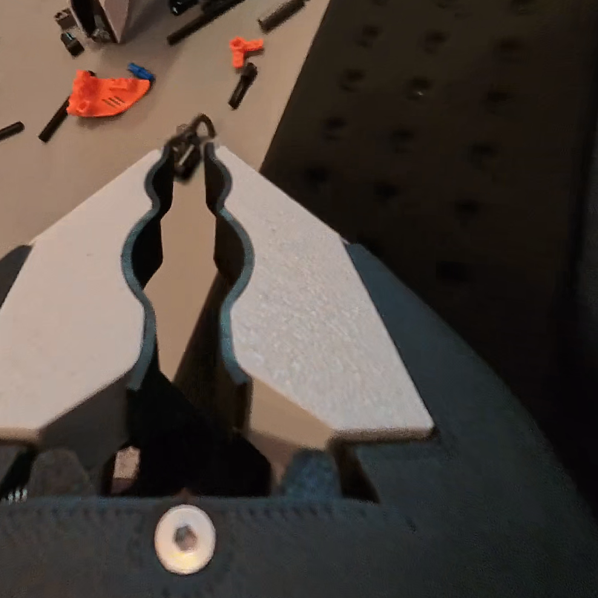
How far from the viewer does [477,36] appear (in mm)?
177

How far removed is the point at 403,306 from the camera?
0.089m

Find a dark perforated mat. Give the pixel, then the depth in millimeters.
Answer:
[457, 60], 175 millimeters

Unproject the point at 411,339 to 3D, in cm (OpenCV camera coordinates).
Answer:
(1.6, 0.5, 8.4)

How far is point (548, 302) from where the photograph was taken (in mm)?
152

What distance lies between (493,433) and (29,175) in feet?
0.760

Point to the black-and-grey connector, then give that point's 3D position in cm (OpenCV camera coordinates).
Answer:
(190,139), at (-4.8, -7.2, 20.2)

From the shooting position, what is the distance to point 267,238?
0.097 meters

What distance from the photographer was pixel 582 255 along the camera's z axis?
6.36 inches

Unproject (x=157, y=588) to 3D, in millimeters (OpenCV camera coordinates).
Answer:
(-14, 26, 50)

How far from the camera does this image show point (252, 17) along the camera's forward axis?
224 mm

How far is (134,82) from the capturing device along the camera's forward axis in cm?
21.9

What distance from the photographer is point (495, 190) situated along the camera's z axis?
162 millimetres
